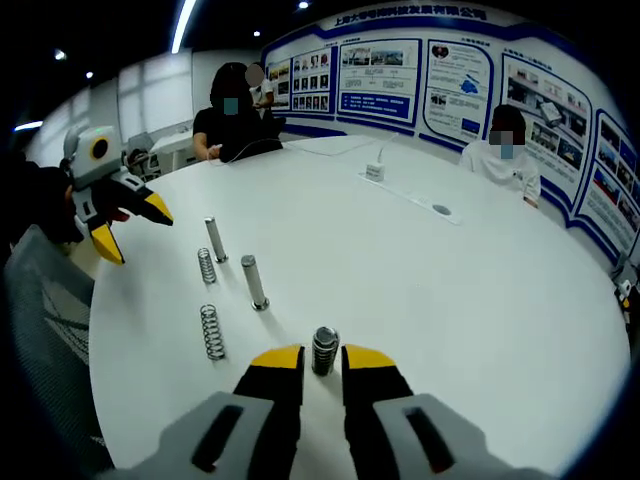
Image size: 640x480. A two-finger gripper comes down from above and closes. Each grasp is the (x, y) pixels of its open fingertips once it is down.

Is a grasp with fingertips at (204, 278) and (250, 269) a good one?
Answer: No

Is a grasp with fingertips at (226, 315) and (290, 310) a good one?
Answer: No

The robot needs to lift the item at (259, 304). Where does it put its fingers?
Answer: [[226, 290], [283, 281]]

